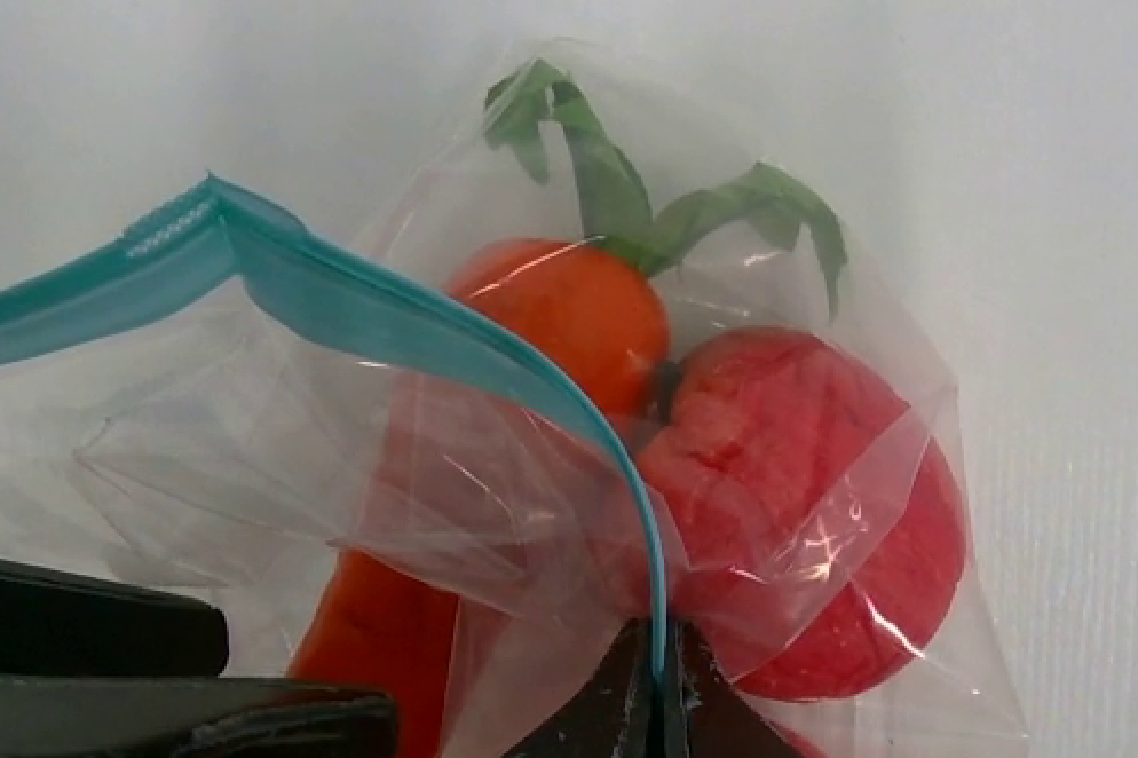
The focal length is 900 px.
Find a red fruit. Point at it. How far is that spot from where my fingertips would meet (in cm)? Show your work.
Where the fingertips would meet: pixel (659, 638), depth ≈ 14.9 cm
Red fruit: pixel (777, 411), depth ≈ 15.0 cm
Ahead = object depth - fingertip depth = 15.0 - 14.9 = 0.1 cm
Right of the fingertips ≈ 2.0 cm
Down from the fingertips ≈ -3.8 cm
Straight-line distance = √(ahead² + right² + down²) = √(0.1² + 2.0² + (-3.8)²) = 4.3 cm
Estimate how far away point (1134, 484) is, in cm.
21.1
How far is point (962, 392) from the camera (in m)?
0.205
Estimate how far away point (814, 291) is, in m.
0.200
